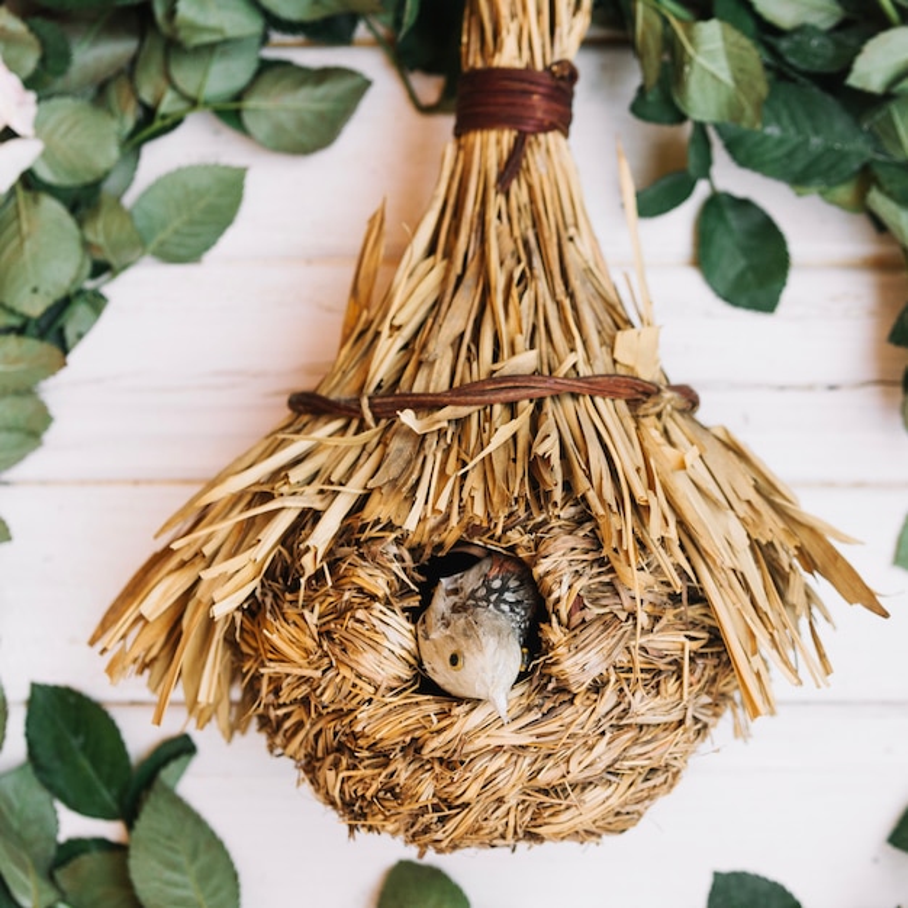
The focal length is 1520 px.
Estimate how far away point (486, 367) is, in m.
0.431
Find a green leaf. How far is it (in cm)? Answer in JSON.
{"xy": [801, 138], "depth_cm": 50.8}
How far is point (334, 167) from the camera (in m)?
0.537
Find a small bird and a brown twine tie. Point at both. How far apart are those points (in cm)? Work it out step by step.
Small bird: pixel (479, 630), depth ≈ 41.1 cm
Brown twine tie: pixel (499, 393), depth ≈ 42.2 cm
Offset in the image plane ≈ 6.5 cm
Depth offset = 42.2 - 41.1 = 1.1 cm
Straight-line distance = √(offset in the image plane² + depth offset²) = √(6.5² + 1.1²) = 6.6 cm
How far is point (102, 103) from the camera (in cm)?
53.4
